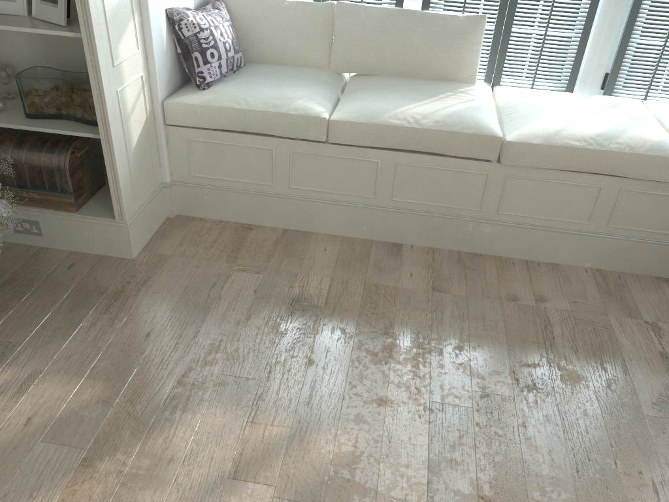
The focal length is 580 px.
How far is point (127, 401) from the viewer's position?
1.99 metres

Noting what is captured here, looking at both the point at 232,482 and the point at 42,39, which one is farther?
the point at 42,39

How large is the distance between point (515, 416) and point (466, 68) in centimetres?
180

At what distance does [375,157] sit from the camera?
269cm

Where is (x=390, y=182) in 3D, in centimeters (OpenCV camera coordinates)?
(26, -32, 274)

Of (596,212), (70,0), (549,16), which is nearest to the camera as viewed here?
(70,0)

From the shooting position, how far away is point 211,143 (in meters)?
2.78

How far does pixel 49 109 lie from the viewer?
2.49m

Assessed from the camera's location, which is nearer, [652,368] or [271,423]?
[271,423]

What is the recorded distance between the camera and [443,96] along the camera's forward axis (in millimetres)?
2824

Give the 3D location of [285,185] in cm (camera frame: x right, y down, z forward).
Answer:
(-24, -32, 284)

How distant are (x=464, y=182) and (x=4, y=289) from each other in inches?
81.4

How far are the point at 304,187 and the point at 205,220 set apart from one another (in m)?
0.57

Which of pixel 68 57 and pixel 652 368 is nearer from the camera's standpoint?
pixel 652 368

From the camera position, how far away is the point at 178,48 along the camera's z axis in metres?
2.74

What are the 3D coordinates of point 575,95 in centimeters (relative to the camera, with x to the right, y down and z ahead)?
(123, -79, 295)

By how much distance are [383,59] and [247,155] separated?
89 centimetres

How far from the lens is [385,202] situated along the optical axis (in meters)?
2.81

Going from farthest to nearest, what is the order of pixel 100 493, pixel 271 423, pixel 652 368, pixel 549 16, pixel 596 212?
pixel 549 16 → pixel 596 212 → pixel 652 368 → pixel 271 423 → pixel 100 493

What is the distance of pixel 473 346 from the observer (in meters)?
2.31

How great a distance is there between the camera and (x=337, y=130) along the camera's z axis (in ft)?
8.60

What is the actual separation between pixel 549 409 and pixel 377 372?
24.5 inches

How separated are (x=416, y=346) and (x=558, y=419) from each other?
1.87 feet
